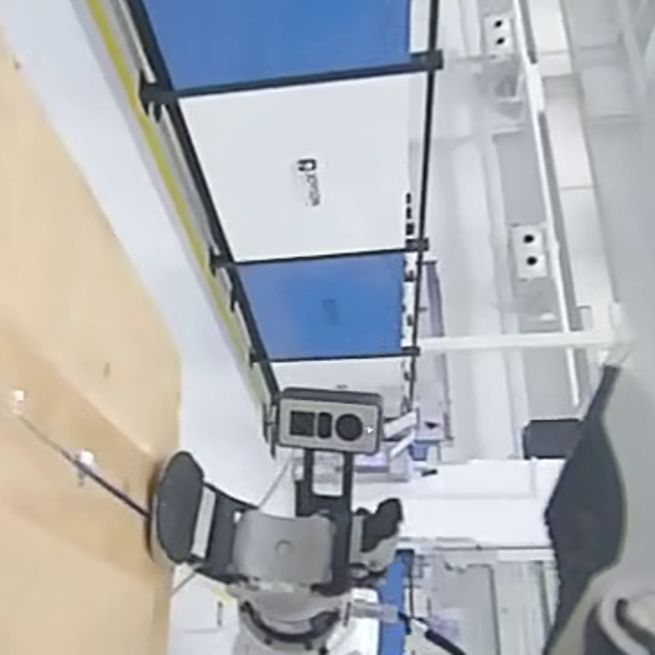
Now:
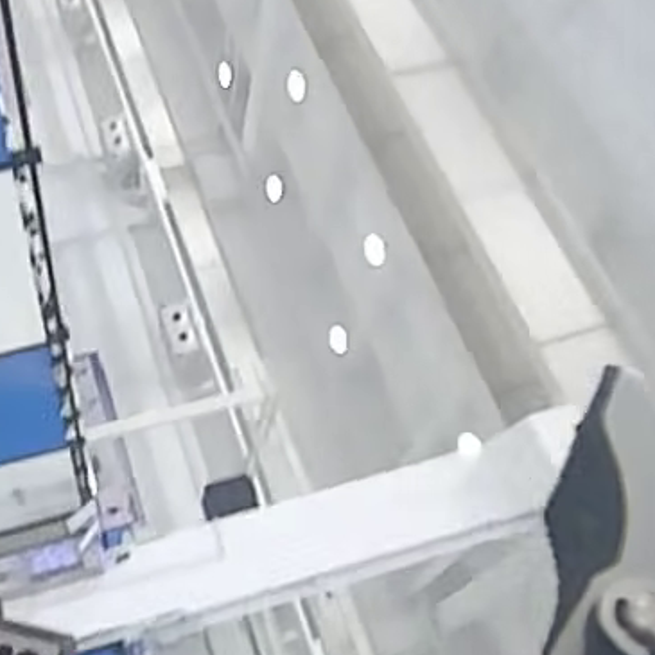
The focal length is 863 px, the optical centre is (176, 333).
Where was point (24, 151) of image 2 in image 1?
[425, 55]
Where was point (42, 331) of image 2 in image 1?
[401, 237]
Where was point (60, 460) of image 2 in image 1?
[391, 365]
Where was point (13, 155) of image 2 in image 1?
[414, 57]
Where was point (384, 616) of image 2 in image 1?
out of view
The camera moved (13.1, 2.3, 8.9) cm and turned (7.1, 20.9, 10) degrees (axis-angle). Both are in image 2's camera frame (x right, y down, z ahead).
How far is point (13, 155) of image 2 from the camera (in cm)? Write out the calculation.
In image 1: (414, 57)
Lens distortion: small
Corrected for the turn = (414, 57) rotated by (-7.1, -20.9, -10) degrees = (53, 168)
Disparity in x = 53 - 13 = 40 px
Pixels from centre = 53 - 176 = -123 px
Depth = (focal length · move right - pixels from centre · move ahead) / disparity = (863 · 13.1 - (-123) · 8.9) / 40 = (11305.3 - (-1094.7)) / 40 = 12400 / 40 = 310.0 cm
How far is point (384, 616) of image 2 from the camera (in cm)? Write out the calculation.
In image 1: out of view, so can't triangulate
Depth by eye ≈ 696.5 cm
